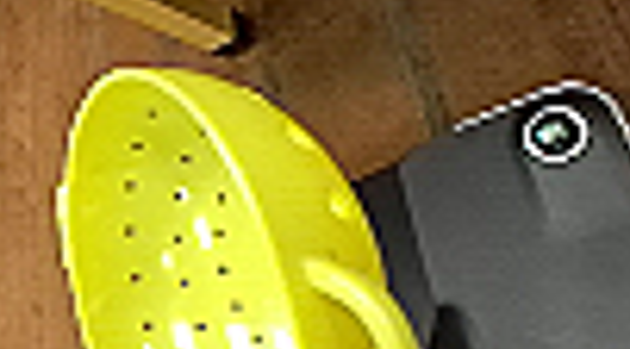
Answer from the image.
Find the depth of the point at (389, 264). Write numbers in words. Answer: six hundred thirty-nine millimetres
Find the depth of the point at (109, 333). Write numbers in words. Answer: two hundred five millimetres
Find the depth of the point at (427, 215). Write numbers in words. Answer: six hundred eight millimetres
Find the depth of the point at (408, 308). Write numbers in words. Answer: six hundred ten millimetres
